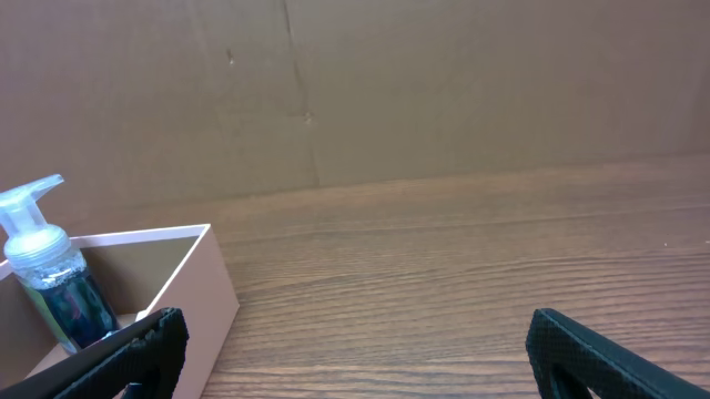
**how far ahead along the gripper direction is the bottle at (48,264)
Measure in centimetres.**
About 17.8 cm

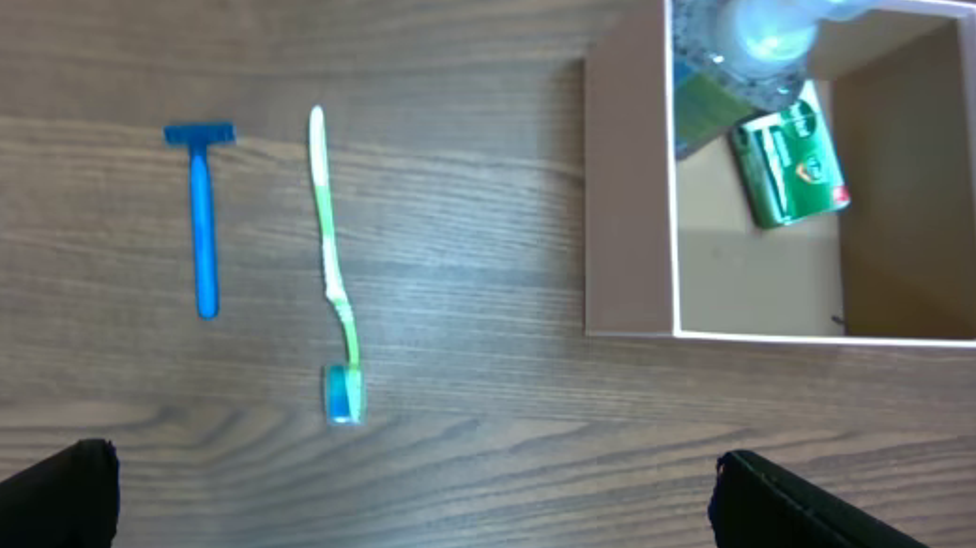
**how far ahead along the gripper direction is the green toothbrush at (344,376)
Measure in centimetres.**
About 21.2 cm

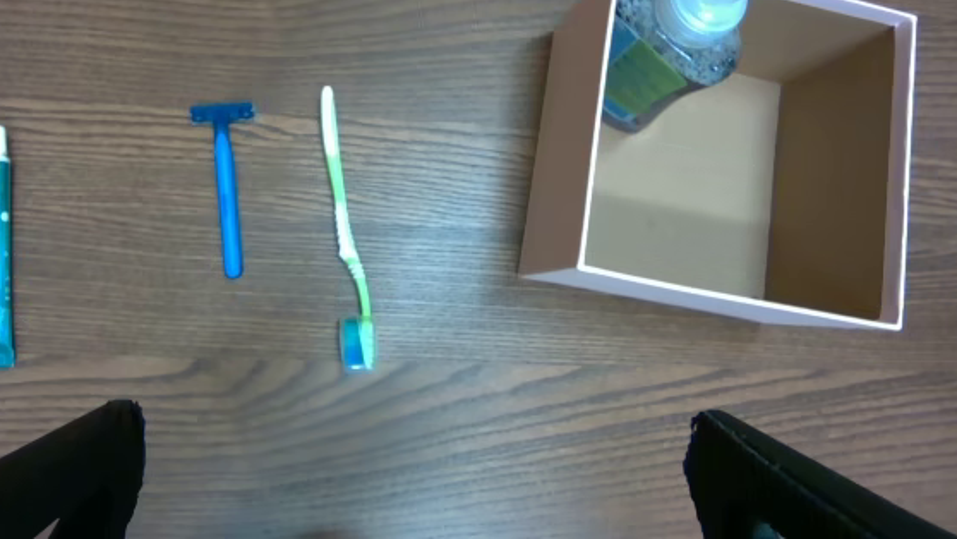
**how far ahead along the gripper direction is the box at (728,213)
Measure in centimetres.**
About 30.2 cm

